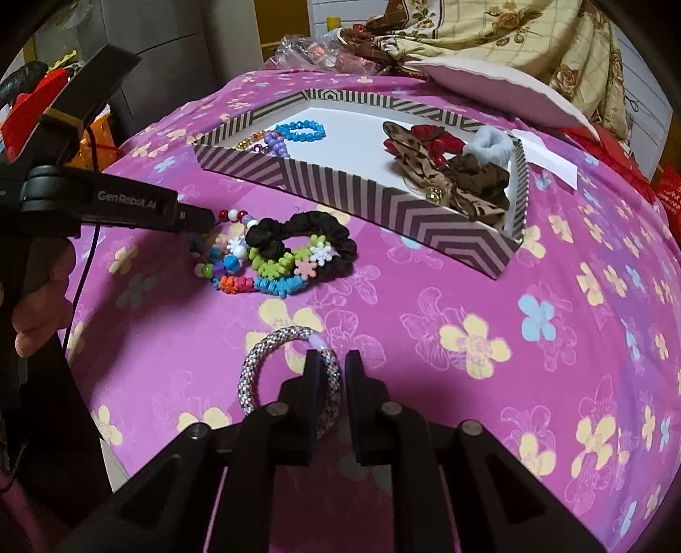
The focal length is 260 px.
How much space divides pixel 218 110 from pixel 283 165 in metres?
0.451

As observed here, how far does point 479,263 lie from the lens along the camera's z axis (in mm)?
150

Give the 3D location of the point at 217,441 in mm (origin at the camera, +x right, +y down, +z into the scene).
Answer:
(-35, 47, 66)

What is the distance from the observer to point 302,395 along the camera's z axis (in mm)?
88

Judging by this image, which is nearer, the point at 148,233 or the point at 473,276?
the point at 473,276

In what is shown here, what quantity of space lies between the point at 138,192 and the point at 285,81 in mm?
704

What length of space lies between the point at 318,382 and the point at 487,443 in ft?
0.216

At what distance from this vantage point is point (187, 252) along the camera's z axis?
0.185 m

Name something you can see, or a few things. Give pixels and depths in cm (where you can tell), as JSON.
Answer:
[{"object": "striped box", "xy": [383, 204], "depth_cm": 16.3}, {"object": "snowflake bead bracelet", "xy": [277, 272]}, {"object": "pink flowered cloth", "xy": [468, 340], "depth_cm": 13.1}, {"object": "cream floral blanket", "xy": [510, 38]}, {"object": "silver beaded bangle", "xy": [294, 374]}, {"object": "black scrunchie", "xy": [318, 222], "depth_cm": 16.7}]

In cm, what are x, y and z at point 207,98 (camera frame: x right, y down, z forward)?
(-34.8, -55.1, 53.4)

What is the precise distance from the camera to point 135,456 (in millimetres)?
99

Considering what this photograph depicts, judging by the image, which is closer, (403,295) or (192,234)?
(403,295)

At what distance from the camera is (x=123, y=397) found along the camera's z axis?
4.72 inches

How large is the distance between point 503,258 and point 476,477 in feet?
0.435

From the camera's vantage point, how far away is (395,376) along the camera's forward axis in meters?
0.125

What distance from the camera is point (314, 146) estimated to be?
0.865 feet

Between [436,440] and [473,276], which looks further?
[473,276]

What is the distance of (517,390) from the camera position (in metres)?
0.110
